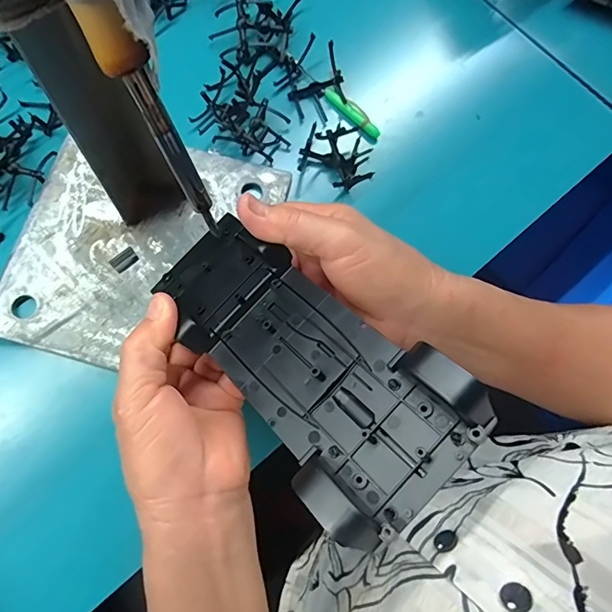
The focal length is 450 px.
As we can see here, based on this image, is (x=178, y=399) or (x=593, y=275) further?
(x=593, y=275)

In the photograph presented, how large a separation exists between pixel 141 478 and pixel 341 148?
12.73 inches

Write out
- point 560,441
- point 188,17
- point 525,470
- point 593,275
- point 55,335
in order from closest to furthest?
point 525,470 → point 560,441 → point 55,335 → point 188,17 → point 593,275

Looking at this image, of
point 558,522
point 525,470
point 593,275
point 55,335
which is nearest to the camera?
point 558,522

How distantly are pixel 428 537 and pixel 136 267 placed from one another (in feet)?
0.896

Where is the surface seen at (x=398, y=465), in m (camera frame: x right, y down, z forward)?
(0.038, 0.066, 0.191)

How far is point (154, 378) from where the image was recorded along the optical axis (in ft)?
0.745

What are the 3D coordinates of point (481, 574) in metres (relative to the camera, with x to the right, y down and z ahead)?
(0.082, 0.126, 0.220)

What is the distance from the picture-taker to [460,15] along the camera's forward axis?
48.0cm

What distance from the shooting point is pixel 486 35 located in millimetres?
480

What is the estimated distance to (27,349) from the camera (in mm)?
328

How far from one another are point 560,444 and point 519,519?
7.4 centimetres

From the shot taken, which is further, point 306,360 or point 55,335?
point 55,335

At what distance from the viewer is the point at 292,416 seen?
0.215 meters

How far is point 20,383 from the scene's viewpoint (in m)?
0.324

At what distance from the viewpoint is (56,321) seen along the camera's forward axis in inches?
13.08

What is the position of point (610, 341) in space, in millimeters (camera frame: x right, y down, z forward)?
(190, 22, 299)

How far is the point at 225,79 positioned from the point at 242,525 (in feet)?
1.179

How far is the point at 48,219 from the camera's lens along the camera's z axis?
354 mm

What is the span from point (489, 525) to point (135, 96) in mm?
273

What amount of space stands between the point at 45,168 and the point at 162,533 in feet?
1.019

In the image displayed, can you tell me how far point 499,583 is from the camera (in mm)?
215

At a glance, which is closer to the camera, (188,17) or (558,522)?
(558,522)
